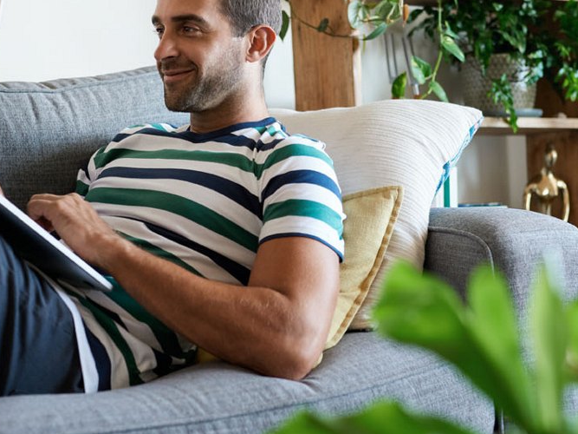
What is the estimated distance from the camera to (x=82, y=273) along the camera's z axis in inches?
57.3

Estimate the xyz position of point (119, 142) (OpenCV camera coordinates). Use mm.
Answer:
(-302, -132, 1845)

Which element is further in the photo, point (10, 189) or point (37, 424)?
point (10, 189)

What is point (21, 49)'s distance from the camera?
240 cm

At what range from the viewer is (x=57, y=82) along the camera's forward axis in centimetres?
199

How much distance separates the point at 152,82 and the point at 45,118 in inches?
10.0

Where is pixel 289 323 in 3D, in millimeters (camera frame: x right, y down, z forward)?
(0, 145, 1405)

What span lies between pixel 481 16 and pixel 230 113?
48.4 inches

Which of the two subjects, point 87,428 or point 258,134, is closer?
point 87,428

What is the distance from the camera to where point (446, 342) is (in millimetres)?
538

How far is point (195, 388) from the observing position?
133 cm

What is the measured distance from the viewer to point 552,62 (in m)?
2.89

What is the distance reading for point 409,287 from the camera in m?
0.56

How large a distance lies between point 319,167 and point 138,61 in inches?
43.3

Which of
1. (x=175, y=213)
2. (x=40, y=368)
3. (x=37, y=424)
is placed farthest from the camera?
(x=175, y=213)

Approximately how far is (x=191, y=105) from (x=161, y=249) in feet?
1.07

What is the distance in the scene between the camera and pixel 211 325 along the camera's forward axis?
143 cm

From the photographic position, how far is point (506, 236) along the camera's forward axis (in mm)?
1630

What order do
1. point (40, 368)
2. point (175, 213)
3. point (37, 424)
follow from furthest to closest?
point (175, 213) > point (40, 368) > point (37, 424)

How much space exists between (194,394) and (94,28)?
142cm

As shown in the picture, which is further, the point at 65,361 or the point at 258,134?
the point at 258,134

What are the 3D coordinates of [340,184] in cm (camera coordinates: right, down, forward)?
(9, -6, 182)

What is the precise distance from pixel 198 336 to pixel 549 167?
6.01 feet
